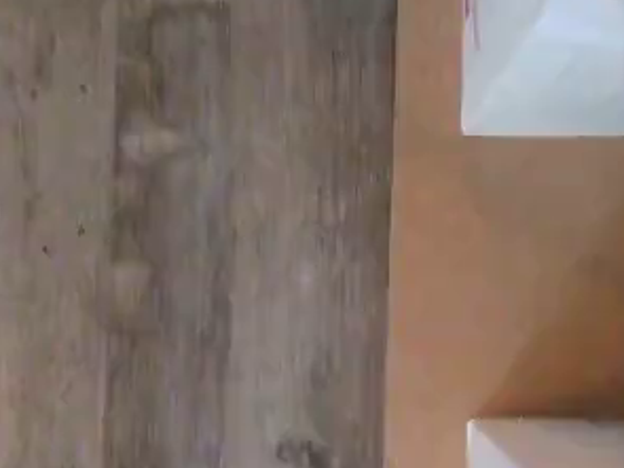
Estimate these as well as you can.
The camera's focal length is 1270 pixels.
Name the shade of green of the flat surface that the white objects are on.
That surface isn't green; it is orange-brown.
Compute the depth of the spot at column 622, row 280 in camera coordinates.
Looks like 356 millimeters.
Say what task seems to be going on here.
Unclear; possibly handling the white objects
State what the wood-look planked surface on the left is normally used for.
Covering a floor or tabletop
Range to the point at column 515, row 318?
That's 357 millimeters.
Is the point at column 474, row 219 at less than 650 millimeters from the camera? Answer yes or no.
Yes.
